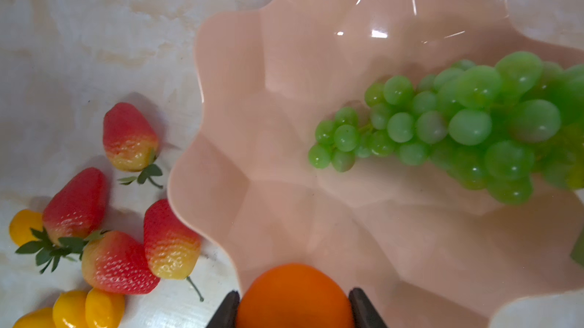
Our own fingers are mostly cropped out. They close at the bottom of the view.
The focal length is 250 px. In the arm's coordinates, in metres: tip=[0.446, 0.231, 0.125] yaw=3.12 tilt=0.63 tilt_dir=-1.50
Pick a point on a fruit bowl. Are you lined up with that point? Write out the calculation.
Fruit bowl: pixel (443, 254)
Going straight down, the gripper lands at: (298, 306)
Offset right in the image: about 0.097 m
Offset up in the image: about 0.006 m
Image right, in the arm's axes = (cos(yaw), sin(yaw)) = (cos(3.12), sin(3.12)) = (-1.000, 0.022)
Image up, in the arm's axes = (-sin(yaw), cos(yaw)) = (-0.022, -1.000)
Move = offset right * image right + offset up * image up = 0.097 * (-1.000, 0.022) + 0.006 * (-0.022, -1.000) = (-0.097, -0.004) m
Goal = tip + move = (0.446, 0.231) + (-0.097, -0.004) = (0.349, 0.227) m
Distance to move = sqrt((-0.097)^2 + (-0.004)^2) = 0.097 m
Lined up (within 0.02 m)? 0.097 >= 0.02, so no
